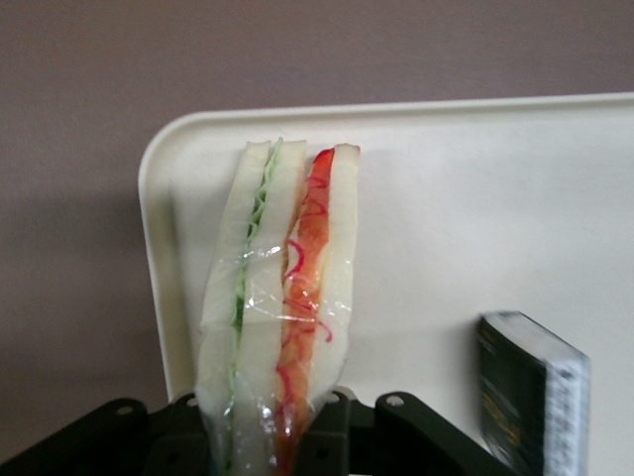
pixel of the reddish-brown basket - no reddish-brown basket visible
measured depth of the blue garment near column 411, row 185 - no blue garment in this image
sandwich pixel - column 277, row 327
est. distance point column 162, row 306 to point column 475, row 24 - 0.213 m
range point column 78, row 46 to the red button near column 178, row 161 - not in frame
tray position in the image - column 446, row 198
